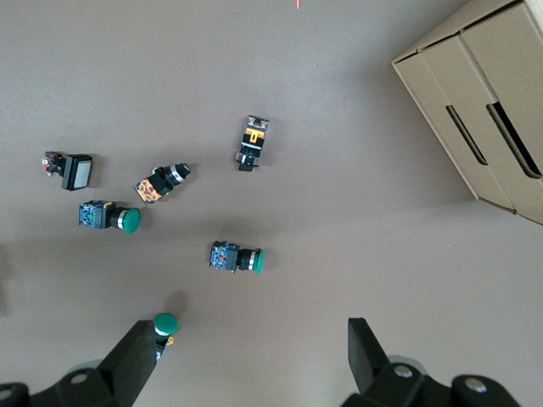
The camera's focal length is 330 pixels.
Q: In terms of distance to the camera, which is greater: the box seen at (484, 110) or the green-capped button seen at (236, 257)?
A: The green-capped button.
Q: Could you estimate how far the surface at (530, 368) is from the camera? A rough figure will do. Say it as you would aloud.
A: Fifty-six centimetres.
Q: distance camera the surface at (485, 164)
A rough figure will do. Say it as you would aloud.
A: Thirty-nine centimetres.
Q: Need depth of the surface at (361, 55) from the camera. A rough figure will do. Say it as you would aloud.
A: Forty-four centimetres.
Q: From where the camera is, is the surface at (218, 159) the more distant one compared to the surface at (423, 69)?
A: Yes.
